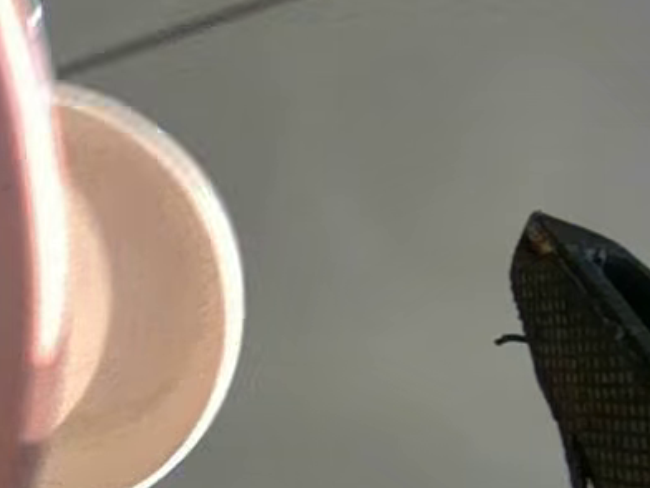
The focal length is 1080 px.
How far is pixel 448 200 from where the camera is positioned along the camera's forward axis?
39.3 centimetres

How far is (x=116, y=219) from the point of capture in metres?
0.296

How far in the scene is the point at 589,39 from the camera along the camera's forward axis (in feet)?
1.179

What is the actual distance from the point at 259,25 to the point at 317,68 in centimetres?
2.9

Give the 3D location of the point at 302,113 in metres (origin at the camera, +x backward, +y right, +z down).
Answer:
(-0.414, -0.010, -0.048)

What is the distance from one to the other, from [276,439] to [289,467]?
1.3 centimetres

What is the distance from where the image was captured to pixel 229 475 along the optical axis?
0.469 meters

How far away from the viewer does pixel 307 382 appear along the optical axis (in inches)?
17.26

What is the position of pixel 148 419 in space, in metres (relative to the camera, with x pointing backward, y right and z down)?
(-0.284, -0.047, 0.046)

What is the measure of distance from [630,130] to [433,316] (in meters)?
0.091

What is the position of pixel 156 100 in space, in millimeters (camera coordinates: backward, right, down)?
(-446, -69, -59)

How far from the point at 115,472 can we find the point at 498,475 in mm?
174

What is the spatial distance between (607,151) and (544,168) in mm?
19

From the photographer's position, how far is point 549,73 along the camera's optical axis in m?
0.368

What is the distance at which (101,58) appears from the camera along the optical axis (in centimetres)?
45.6

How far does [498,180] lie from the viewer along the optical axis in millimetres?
383

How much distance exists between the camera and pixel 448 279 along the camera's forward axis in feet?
1.310

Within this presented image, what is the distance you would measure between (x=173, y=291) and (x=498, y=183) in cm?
13.6
